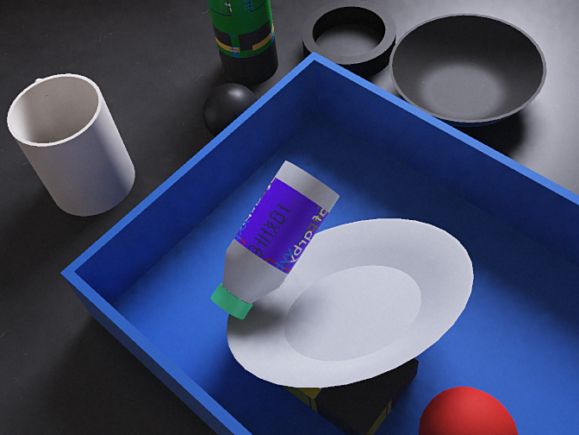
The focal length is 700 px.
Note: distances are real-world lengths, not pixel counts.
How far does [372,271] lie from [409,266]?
3.1 cm

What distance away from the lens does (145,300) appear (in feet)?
1.962

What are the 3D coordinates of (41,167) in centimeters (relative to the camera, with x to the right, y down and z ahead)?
(-21.5, -4.4, 60.1)

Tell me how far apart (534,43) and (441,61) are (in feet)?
0.296

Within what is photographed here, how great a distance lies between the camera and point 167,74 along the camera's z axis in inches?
29.70

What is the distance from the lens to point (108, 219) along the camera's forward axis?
0.653 metres

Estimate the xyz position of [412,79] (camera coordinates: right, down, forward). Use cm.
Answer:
(12.2, -13.7, 70.1)

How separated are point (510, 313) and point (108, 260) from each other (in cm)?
32.5

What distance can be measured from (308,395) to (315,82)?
300 millimetres

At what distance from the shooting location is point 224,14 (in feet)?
2.157

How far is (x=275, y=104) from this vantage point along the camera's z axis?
63.0 cm

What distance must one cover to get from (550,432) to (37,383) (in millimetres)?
399

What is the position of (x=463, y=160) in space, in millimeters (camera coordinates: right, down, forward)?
(145, -47, 589)

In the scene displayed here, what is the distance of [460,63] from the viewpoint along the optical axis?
71.7 cm

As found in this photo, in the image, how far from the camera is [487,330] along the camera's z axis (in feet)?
1.823

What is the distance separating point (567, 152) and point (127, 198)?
16.25 inches

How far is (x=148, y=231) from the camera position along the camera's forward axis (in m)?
0.584

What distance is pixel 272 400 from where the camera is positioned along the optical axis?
0.540 metres
